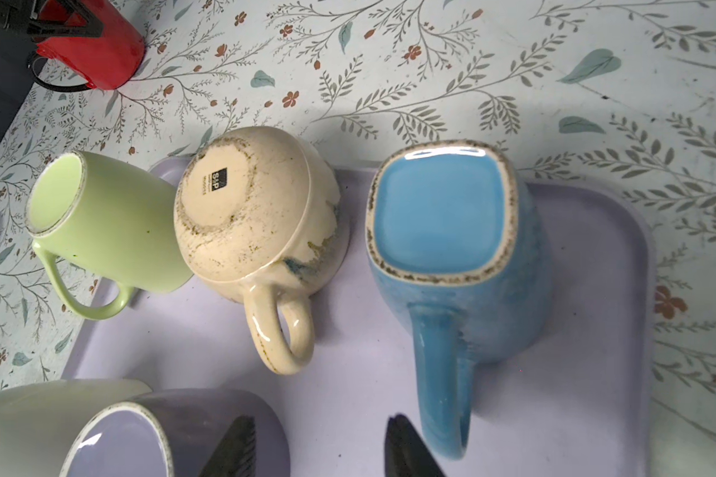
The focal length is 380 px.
If objects are stored in an array ordered by image column, with index 0 at the left, which gets index 0: the green mug at column 100, row 204 or the blue mug at column 457, row 244? Format: JSON
=> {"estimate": "the green mug"}
Looking through the camera, which side of the green mug at column 100, row 204 does the blue mug at column 457, row 244 not sit on, left or right? Format: JSON
=> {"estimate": "left"}
Making a collage where they overlap and the real depth order is kept, which of the green mug at column 100, row 204 or the blue mug at column 457, row 244 goes behind? Format: JSON
=> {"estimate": "the green mug"}
